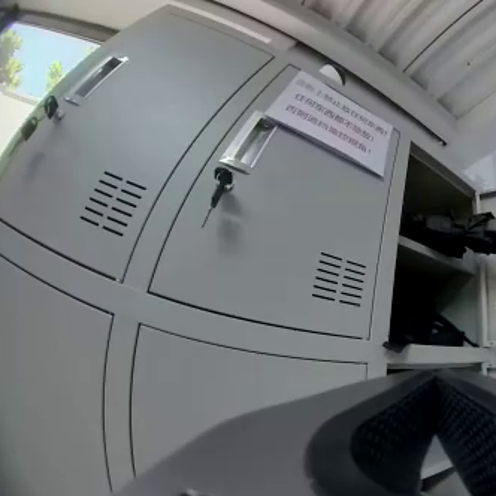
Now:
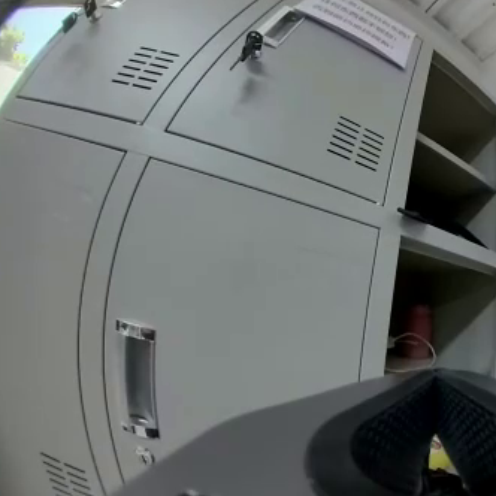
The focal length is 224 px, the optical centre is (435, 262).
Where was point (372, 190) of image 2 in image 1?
[357, 327]
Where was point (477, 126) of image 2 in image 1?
[452, 202]
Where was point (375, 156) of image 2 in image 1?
[358, 289]
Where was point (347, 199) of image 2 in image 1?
[335, 342]
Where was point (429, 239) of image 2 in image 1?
[412, 359]
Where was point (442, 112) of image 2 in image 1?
[418, 193]
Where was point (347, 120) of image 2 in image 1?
[328, 255]
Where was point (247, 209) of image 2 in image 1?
[244, 372]
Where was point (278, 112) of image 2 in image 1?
[258, 260]
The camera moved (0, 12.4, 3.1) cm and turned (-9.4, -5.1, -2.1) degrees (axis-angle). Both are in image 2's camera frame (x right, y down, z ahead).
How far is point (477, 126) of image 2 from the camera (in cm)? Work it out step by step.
Same point in image 1: (452, 202)
Lens distortion: too large to triangulate
Estimated depth ~ 60.2 cm
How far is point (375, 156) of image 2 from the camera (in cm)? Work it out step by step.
Same point in image 1: (358, 289)
Lens distortion: too large to triangulate
Estimated depth ~ 27.6 cm
